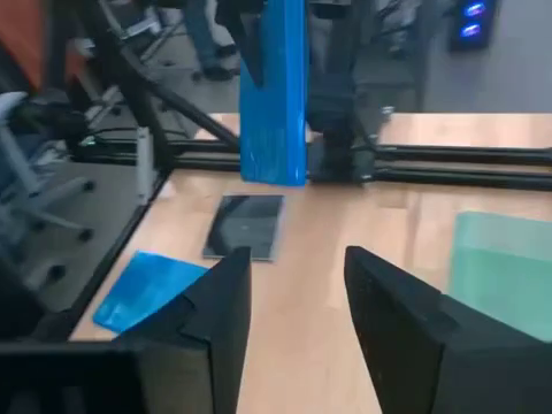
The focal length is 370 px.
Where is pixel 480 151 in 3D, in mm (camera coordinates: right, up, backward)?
(344, 94, -632)

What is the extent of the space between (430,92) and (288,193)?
1910mm

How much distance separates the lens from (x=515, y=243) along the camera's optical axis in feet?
1.718

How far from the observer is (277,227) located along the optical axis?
2.062 feet

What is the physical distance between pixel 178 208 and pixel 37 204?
176.2cm

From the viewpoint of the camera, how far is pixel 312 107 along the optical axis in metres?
0.585

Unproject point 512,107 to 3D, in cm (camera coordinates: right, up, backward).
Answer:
(126.9, 53.5, -201.3)

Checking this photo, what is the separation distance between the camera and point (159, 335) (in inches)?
2.30

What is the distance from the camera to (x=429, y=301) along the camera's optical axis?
0.235 feet

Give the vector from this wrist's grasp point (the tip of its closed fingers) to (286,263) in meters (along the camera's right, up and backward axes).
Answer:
(0.009, -0.070, -0.470)

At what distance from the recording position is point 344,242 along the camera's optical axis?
0.585 m

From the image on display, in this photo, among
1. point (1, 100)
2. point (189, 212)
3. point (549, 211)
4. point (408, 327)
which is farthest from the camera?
point (1, 100)

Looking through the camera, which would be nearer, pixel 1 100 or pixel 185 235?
pixel 185 235

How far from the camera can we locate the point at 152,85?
637 millimetres

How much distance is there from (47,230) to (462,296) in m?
2.154

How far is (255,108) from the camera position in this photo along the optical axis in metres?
0.337

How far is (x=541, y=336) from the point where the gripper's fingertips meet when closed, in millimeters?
470

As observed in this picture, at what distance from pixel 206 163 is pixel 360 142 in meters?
0.314

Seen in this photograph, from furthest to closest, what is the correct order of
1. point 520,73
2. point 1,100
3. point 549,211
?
point 520,73
point 1,100
point 549,211

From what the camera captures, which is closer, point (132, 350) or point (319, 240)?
point (132, 350)

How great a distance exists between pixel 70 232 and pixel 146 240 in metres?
1.568

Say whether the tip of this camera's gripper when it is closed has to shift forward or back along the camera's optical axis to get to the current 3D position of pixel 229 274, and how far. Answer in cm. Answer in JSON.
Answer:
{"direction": "back", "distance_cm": 2.6}

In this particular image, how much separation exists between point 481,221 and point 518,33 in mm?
2560

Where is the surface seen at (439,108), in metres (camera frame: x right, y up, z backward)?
(0.929, 0.559, -2.123)

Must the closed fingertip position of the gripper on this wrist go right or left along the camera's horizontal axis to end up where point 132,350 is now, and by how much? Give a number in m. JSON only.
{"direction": "left", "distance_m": 0.020}

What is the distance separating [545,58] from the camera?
2.229 meters

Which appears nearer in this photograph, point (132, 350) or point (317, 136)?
point (132, 350)
